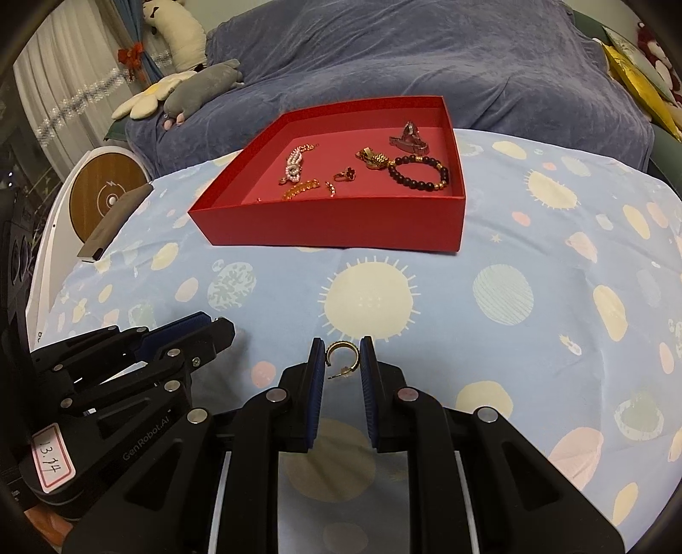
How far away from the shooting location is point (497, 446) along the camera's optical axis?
0.051 meters

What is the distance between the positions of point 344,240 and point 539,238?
0.543 feet

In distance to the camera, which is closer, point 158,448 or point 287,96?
point 158,448

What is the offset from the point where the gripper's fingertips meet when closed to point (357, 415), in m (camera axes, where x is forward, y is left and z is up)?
(0.003, -0.008, -0.041)

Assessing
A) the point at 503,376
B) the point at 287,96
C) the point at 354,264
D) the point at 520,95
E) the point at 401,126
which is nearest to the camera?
the point at 503,376

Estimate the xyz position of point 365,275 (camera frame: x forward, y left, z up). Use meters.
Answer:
(0.189, -0.017, 0.001)

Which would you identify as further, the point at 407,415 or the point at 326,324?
the point at 326,324

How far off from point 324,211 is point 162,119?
128.9 cm

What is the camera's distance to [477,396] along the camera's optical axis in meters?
0.122

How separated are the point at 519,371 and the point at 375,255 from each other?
5.16 inches

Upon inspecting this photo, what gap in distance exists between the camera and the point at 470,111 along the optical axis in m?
0.561

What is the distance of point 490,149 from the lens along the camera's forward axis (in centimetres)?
25.6

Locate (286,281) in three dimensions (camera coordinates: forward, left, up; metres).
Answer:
(0.202, 0.043, -0.004)

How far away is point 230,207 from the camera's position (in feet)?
0.645

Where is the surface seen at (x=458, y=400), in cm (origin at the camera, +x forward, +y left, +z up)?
(12.4, -6.5, -6.9)

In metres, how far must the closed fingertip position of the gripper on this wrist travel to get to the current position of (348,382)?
0.031

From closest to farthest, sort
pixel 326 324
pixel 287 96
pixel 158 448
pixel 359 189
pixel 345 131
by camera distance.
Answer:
1. pixel 158 448
2. pixel 326 324
3. pixel 359 189
4. pixel 345 131
5. pixel 287 96

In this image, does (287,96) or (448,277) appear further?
(287,96)

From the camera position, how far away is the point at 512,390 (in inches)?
4.62

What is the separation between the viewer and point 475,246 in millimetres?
183

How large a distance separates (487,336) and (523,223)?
0.116 metres

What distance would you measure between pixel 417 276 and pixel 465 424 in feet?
0.399

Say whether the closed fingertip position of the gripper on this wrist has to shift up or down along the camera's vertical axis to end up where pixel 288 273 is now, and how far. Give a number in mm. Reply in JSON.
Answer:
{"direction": "up", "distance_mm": 39}

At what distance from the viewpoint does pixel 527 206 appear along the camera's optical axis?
19.5cm

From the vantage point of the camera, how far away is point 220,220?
21.5 cm

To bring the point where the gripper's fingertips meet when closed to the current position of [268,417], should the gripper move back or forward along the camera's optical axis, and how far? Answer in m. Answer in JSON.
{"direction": "back", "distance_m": 0.062}

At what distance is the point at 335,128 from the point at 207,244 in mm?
248
